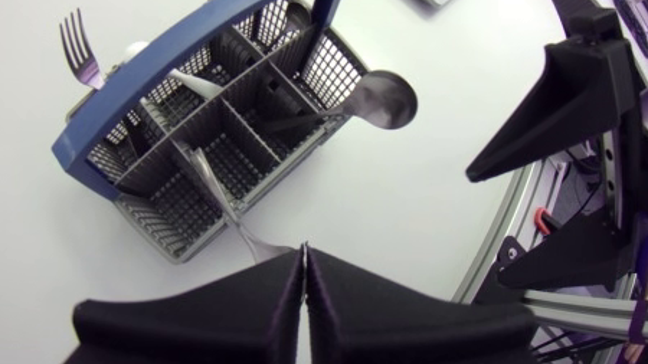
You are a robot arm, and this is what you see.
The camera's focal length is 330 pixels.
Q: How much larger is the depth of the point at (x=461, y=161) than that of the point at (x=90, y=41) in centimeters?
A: roughly 11.4 centimetres
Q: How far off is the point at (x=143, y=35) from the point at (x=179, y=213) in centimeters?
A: roughly 22.6 centimetres
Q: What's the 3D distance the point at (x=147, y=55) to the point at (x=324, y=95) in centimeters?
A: roughly 24.2 centimetres
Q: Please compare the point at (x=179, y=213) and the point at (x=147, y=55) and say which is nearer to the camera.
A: the point at (x=147, y=55)
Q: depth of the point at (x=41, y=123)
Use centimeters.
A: roughly 28.0 centimetres
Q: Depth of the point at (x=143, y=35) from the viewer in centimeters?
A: roughly 32.8 centimetres
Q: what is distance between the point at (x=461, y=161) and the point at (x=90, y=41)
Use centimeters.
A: roughly 51.9 centimetres
